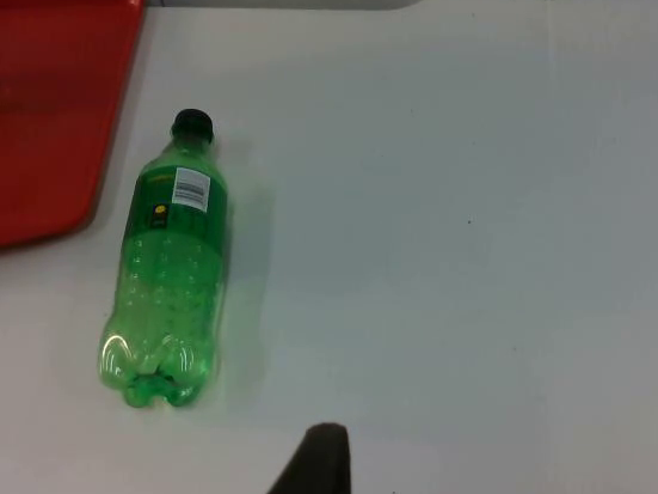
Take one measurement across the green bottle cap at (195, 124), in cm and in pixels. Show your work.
True size ≈ 2.7 cm
Opposite edges: (175, 120), (211, 127)
Apparent size = √((211 - 175)² + (127 - 120)²) = 37 px
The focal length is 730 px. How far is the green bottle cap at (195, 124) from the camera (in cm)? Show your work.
Depth = focal length × true size / apparent size = 730 × 2.7 / 37 = 53.3 cm
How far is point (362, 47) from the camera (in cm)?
68.0
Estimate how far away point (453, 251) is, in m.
0.52
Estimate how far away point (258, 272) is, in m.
0.51
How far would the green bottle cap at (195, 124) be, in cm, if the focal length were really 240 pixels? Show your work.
Depth = focal length × true size / apparent size = 240 × 2.7 / 37 = 17.5 cm
